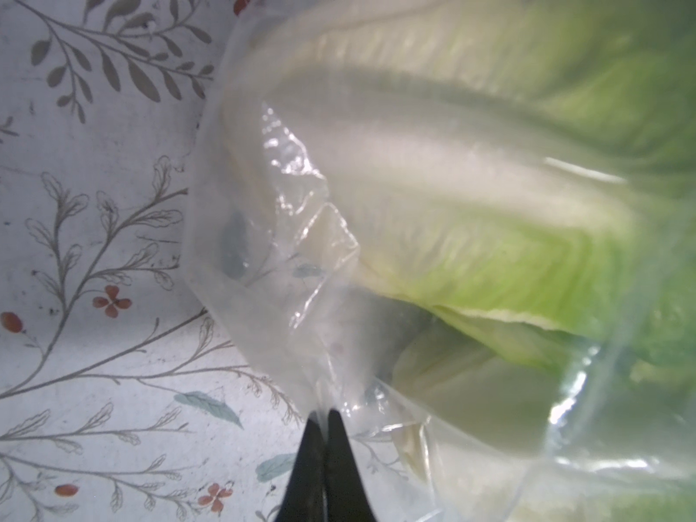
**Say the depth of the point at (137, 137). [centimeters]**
about 10.3cm

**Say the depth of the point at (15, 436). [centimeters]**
about 10.3cm

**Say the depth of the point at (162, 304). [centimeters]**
about 11.6cm

